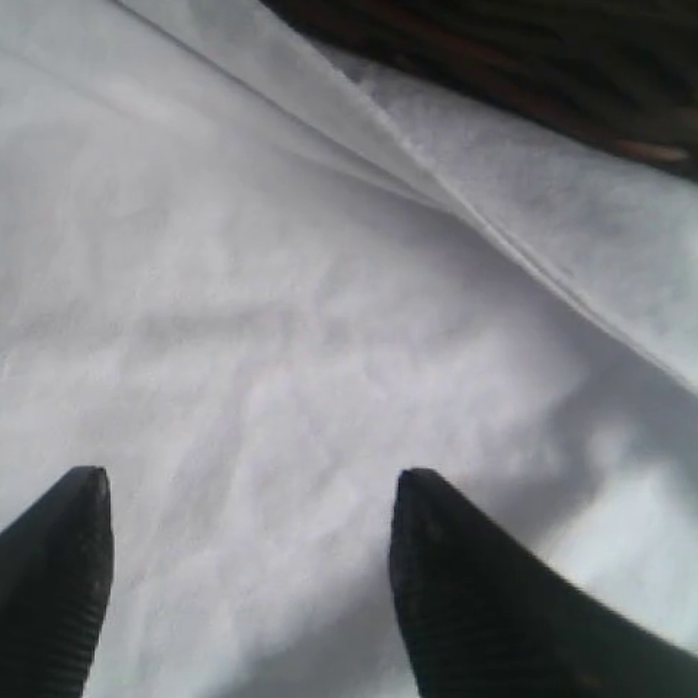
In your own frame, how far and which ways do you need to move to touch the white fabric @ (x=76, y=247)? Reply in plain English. Move 43mm left, 26mm up and 75mm forward.
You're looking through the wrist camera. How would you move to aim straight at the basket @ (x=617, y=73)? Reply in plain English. I'd say 71mm right and 68mm up.
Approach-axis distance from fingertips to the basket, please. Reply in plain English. I'd say 43mm.
